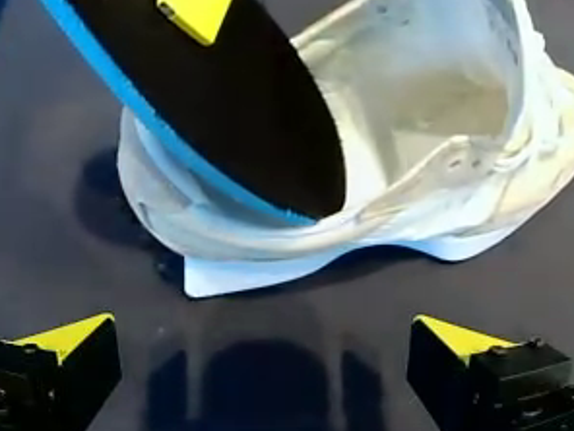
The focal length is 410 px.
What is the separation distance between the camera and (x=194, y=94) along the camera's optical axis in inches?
3.72

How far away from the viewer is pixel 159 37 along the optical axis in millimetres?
85

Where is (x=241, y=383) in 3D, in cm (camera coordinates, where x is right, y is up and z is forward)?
(-2.4, -9.2, 20.9)

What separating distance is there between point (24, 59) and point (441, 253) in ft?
1.12

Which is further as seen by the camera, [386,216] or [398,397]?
[398,397]

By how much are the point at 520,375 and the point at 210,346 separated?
0.17m

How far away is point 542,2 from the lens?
0.31 m

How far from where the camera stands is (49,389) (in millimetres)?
66

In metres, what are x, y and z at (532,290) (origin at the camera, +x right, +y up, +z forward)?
(0.159, -0.052, 0.228)

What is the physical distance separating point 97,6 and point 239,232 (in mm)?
95

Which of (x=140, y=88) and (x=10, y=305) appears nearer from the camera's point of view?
(x=140, y=88)

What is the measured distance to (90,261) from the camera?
0.735 ft

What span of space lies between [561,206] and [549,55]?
0.476 feet

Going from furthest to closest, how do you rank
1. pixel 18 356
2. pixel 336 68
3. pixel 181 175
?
pixel 336 68, pixel 181 175, pixel 18 356

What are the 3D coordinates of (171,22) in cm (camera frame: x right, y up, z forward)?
(-2.9, 4.8, 9.1)

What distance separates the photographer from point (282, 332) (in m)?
0.22

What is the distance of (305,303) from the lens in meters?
0.22

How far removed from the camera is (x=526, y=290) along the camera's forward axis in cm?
22.8

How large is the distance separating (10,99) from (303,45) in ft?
0.79

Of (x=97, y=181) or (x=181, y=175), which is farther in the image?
(x=97, y=181)

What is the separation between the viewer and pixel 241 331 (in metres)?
0.22

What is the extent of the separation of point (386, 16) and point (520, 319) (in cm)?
19.6

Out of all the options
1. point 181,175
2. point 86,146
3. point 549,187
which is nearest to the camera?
point 181,175
